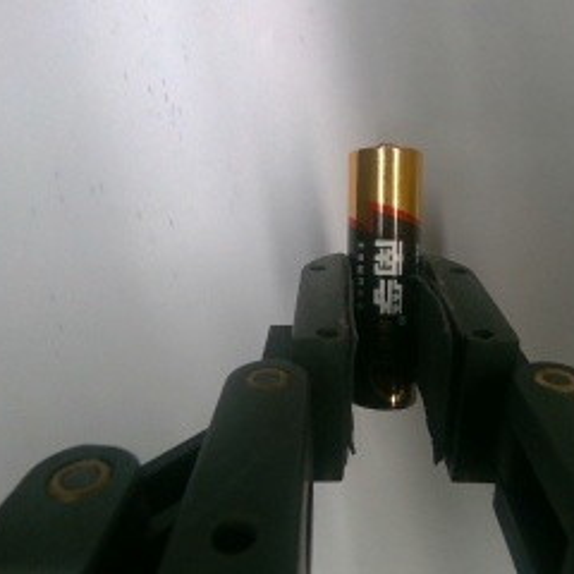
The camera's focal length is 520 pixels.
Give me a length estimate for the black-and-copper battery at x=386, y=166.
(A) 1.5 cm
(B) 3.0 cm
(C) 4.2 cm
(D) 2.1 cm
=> (C) 4.2 cm
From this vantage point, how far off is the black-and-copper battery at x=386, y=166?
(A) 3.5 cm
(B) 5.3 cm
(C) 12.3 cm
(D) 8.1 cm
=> (D) 8.1 cm
